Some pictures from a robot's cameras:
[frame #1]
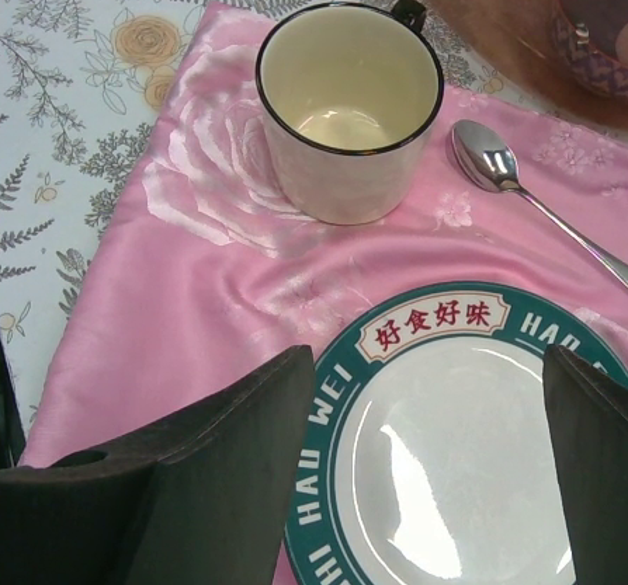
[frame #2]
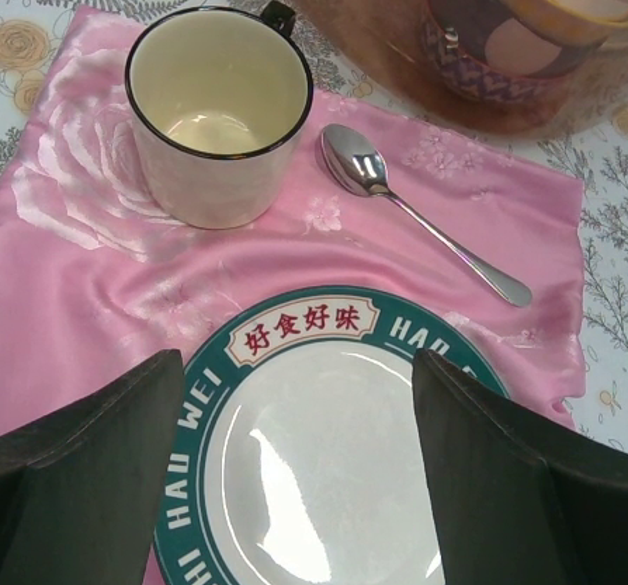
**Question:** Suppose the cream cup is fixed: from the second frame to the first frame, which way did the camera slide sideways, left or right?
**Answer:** left

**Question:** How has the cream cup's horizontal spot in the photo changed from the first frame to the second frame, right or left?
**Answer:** left

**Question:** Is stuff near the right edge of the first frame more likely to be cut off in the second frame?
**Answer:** no

